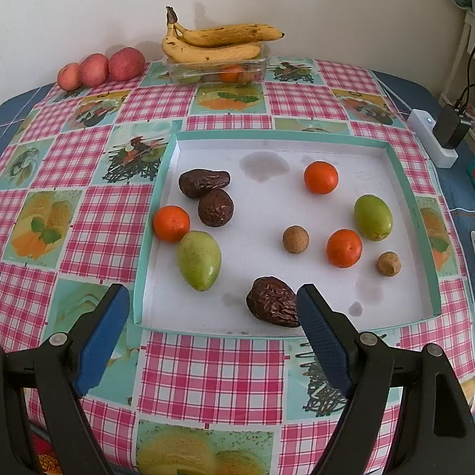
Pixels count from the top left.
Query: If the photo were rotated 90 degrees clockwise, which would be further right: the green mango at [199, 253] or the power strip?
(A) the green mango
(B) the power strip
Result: (B)
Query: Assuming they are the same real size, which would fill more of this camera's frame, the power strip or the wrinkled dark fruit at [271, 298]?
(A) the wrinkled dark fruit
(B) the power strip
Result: (A)
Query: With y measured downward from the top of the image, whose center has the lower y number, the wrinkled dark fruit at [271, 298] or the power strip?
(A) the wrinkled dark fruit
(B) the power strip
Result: (B)
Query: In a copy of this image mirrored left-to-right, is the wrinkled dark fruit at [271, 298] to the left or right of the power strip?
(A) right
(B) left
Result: (A)
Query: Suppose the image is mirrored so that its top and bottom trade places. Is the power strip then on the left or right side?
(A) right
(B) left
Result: (A)
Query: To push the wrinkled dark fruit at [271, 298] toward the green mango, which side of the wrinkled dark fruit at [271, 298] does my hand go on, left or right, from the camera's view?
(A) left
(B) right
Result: (B)
